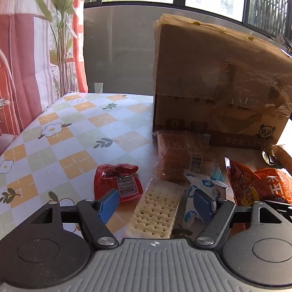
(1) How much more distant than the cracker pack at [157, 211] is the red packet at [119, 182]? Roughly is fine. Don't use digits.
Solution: four centimetres
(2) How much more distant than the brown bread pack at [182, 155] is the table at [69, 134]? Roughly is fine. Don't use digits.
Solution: ten centimetres
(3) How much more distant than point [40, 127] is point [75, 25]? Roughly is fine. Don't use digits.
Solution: twenty centimetres
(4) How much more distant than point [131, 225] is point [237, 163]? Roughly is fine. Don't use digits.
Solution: three centimetres
